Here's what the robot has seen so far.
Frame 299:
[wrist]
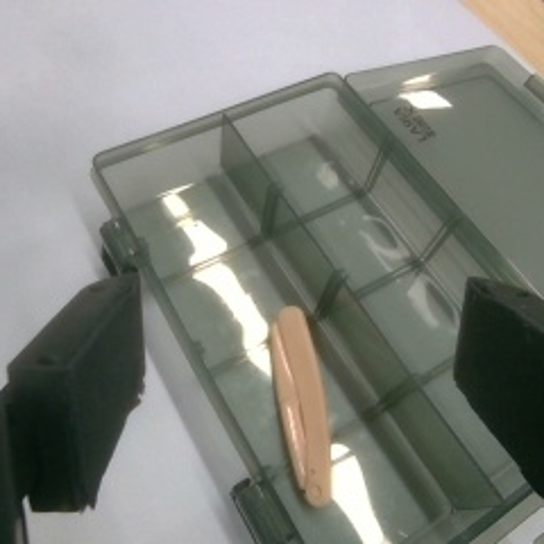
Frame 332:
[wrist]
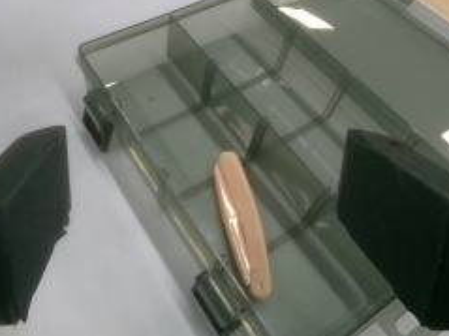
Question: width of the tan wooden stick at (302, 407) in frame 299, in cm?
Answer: 1.8 cm

